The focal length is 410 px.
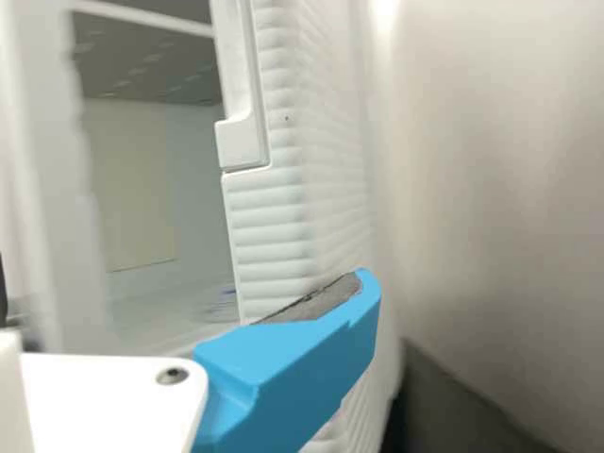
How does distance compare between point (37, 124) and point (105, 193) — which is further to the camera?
point (105, 193)

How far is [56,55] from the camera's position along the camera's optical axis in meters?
0.272

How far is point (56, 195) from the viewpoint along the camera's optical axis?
0.274m

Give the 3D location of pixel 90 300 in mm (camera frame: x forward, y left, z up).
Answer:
(288, 149, -52)

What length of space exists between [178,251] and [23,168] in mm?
328

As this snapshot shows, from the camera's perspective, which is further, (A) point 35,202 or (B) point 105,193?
(B) point 105,193

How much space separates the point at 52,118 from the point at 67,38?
0.186ft

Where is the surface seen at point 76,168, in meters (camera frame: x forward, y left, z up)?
(0.282, 0.155, 0.039)

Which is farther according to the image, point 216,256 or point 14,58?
point 216,256

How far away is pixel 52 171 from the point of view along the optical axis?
273 millimetres

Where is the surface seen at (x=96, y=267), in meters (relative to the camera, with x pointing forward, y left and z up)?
(0.290, 0.146, -0.029)

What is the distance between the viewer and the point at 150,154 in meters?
0.552

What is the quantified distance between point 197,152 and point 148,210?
0.111 m

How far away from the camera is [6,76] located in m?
0.258

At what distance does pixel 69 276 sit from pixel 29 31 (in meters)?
0.159

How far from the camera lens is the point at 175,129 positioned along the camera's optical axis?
1.876 feet

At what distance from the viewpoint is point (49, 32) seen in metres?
0.269

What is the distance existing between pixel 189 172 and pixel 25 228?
0.329m

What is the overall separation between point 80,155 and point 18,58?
6.6 centimetres

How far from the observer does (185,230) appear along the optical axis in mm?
592

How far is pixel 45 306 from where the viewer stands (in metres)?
0.276
